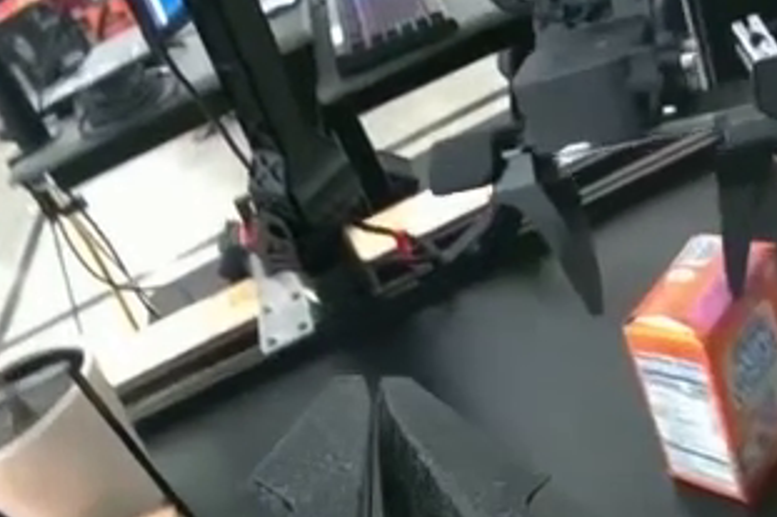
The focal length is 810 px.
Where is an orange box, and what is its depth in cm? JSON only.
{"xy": [710, 345], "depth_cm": 36.6}
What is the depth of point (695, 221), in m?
0.613
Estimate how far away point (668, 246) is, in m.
0.606
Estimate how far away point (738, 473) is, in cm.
40.5
